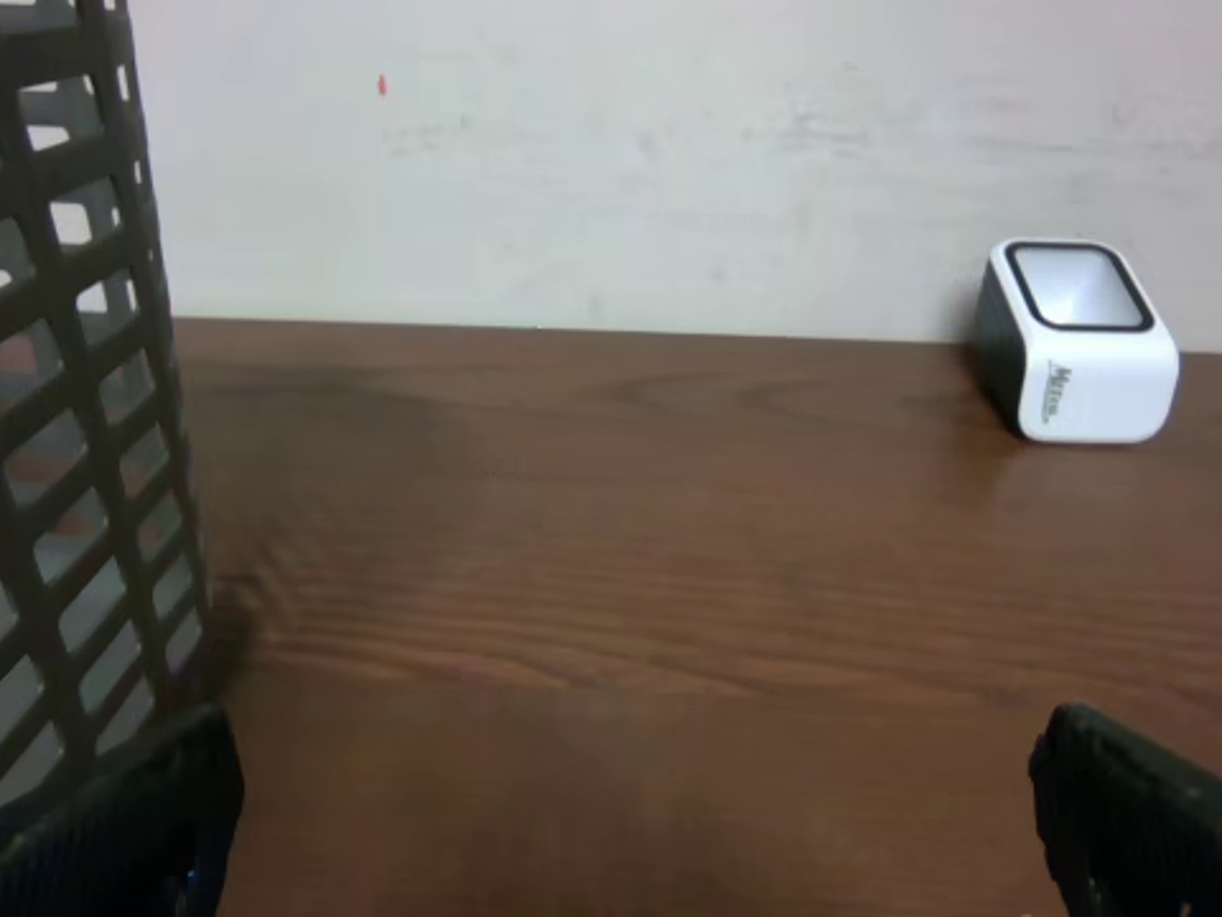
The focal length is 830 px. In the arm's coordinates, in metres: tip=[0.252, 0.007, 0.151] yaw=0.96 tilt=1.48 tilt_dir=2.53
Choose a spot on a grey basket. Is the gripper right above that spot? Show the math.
Grey basket: at (8, 597)
Going straight down, the gripper lands: below the picture
Offset right in the picture ≈ -0.138 m
Offset up in the picture ≈ 0.077 m
Picture right, in the arm's axes = (cos(yaw), sin(yaw)) = (cos(0.96), sin(0.96)) = (0.574, 0.819)
Picture up, in the arm's axes = (-sin(yaw), cos(yaw)) = (-0.819, 0.574)
Move = offset right * picture right + offset up * picture up = -0.138 * (0.574, 0.819) + 0.077 * (-0.819, 0.574) = (-0.142, -0.069) m
New position = tip + move = (0.252, 0.007) + (-0.142, -0.069) = (0.110, -0.062) m
Distance to move = sqrt((-0.142)^2 + (-0.069)^2) = 0.158 m
Lined up (within 0.02 m)? 0.158 >= 0.02, so no
